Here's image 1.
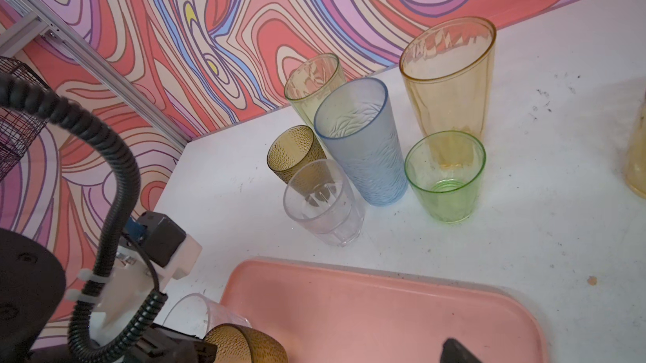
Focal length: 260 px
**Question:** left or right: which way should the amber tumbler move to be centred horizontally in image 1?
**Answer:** Left.

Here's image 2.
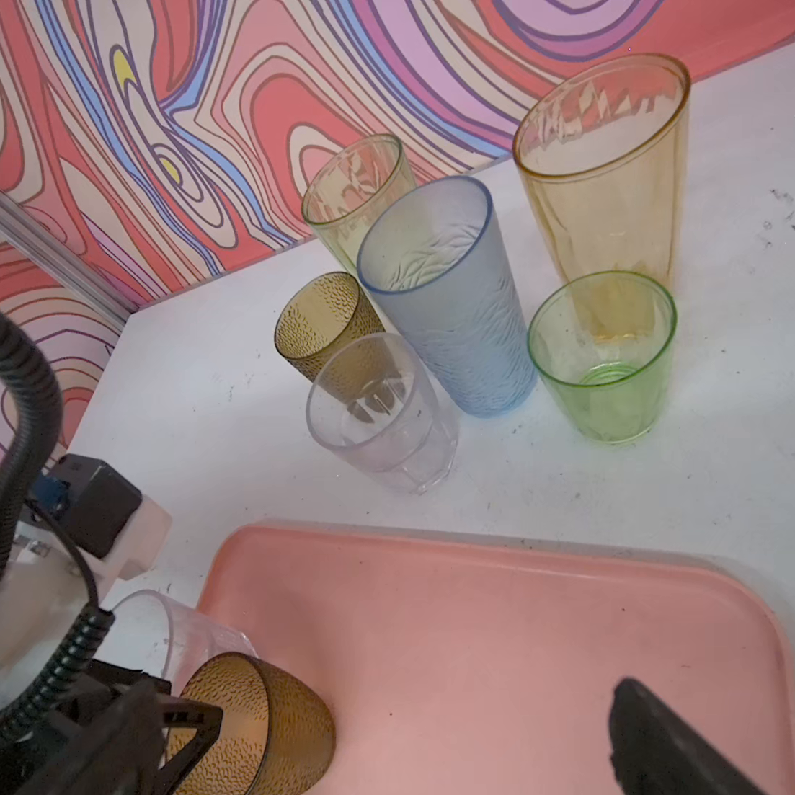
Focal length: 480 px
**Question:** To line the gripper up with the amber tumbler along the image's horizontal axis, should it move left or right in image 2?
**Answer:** Left.

